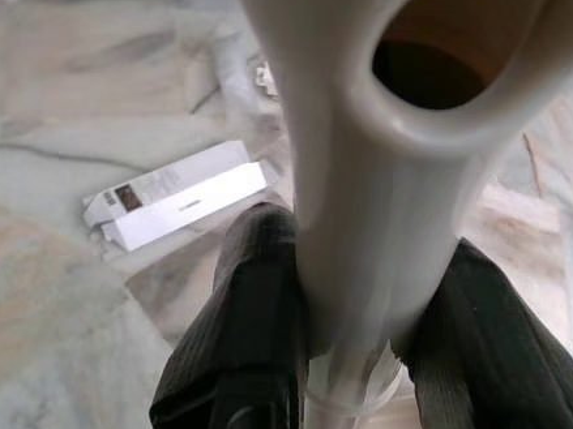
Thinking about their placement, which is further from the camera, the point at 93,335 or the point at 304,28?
the point at 93,335

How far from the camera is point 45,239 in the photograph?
0.828 m

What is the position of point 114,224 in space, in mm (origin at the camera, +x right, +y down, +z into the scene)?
(-267, 16, 826)

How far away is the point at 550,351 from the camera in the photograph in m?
0.062

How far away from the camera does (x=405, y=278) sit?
0.217 feet

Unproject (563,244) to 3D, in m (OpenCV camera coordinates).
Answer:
(0.566, 0.061, 1.044)

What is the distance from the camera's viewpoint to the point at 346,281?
6.8 centimetres

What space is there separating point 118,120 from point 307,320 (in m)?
0.930

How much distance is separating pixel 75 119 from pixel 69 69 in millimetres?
112

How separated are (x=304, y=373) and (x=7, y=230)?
0.863 meters

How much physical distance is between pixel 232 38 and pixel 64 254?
0.567m

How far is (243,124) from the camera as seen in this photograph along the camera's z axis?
3.287 ft

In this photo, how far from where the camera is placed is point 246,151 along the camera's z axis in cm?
94.2

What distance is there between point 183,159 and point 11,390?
0.423 meters

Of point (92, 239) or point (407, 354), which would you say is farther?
point (92, 239)

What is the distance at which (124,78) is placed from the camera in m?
0.987

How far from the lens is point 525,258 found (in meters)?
1.000

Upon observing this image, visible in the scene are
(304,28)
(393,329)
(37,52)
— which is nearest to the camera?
(304,28)

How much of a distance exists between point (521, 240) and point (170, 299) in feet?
2.241

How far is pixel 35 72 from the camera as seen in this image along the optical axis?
37.39 inches

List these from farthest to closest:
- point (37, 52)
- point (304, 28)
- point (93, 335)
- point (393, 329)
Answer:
point (37, 52) → point (93, 335) → point (393, 329) → point (304, 28)

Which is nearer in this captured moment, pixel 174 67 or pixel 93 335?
pixel 93 335

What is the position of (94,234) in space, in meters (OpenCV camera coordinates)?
(-0.302, 0.030, 0.841)
